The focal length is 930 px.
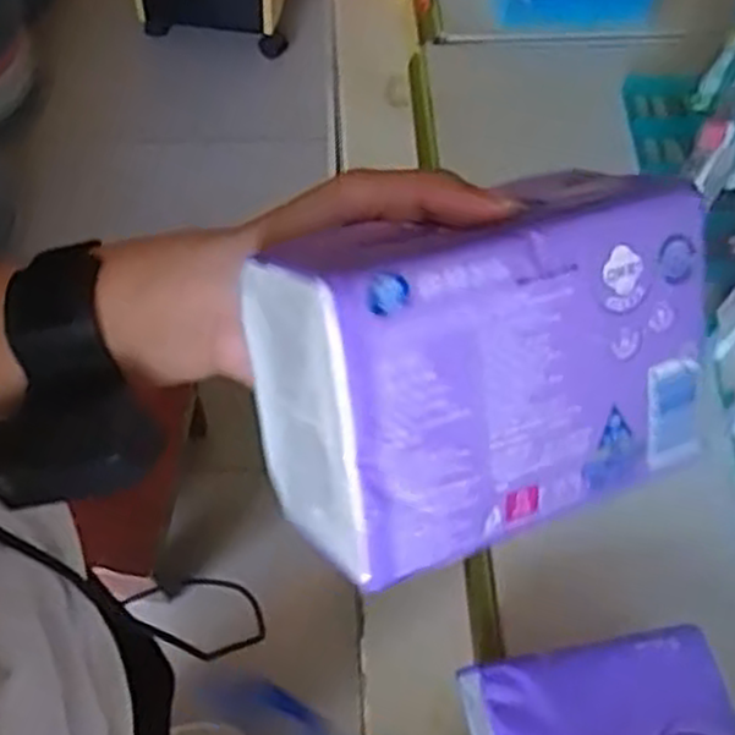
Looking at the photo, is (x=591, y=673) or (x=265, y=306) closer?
(x=265, y=306)

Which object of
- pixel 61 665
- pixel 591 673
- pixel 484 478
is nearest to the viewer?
pixel 484 478

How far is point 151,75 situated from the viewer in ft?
5.554

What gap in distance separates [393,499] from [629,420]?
85 millimetres

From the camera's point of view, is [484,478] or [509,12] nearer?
[484,478]

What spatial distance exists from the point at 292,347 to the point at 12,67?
140.1cm

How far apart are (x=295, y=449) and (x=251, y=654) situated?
1009 millimetres

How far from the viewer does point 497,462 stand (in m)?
0.282

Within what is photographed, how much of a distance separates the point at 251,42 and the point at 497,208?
1490 millimetres

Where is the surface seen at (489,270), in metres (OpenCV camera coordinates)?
(0.033, -0.028, 0.266)

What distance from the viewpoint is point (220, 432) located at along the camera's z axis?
1.390m

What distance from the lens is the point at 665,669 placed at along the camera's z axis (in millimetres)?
559

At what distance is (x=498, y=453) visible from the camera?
0.281 metres

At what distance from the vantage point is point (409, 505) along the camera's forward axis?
10.72 inches

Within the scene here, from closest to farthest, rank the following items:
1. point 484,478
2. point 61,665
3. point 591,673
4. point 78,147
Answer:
point 484,478
point 61,665
point 591,673
point 78,147

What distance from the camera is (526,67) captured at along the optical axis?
2.745ft

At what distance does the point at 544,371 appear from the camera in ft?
0.924

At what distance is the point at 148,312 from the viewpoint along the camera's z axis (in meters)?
0.331

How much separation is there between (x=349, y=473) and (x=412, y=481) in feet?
0.059

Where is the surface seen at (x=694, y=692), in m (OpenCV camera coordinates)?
(0.175, 0.177, 0.557)

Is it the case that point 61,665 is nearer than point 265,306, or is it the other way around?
point 265,306

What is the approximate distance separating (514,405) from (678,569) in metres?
0.464

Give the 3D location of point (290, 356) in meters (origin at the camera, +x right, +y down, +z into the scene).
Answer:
(-0.024, -0.004, 0.281)
